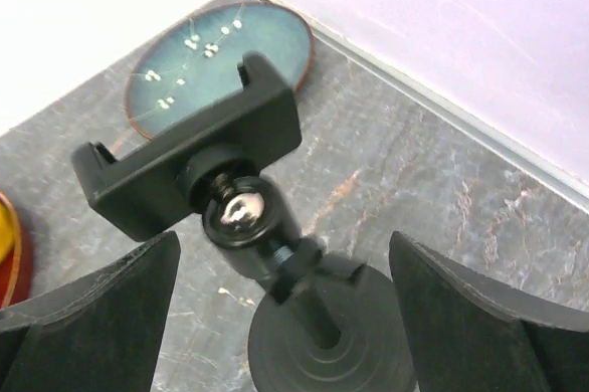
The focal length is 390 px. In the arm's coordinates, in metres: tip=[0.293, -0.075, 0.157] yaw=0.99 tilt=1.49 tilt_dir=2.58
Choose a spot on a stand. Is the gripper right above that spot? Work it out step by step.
Stand: pixel (329, 357)
Going straight down, the gripper lands at: (283, 241)
Offset right in the image ≈ -0.009 m (measured parallel to the ground, though from here the point appears right of the landing spot)
Offset up in the image ≈ -0.014 m
Image right, in the arm's axes = (cos(yaw), sin(yaw)) = (cos(0.99), sin(0.99)) = (0.549, 0.836)
Image up, in the arm's axes = (-sin(yaw), cos(yaw)) = (-0.836, 0.549)
Move = offset right × image right + offset up × image up = -0.009 × (0.549, 0.836) + (-0.014) × (-0.836, 0.549) = (0.007, -0.015) m
New position = tip + move = (0.293, -0.075) + (0.007, -0.015) = (0.300, -0.090) m
Length of the move = √(0.007² + (-0.015)²) = 0.017 m
Lined up (within 0.02 m)? 0.017 < 0.02, so yes
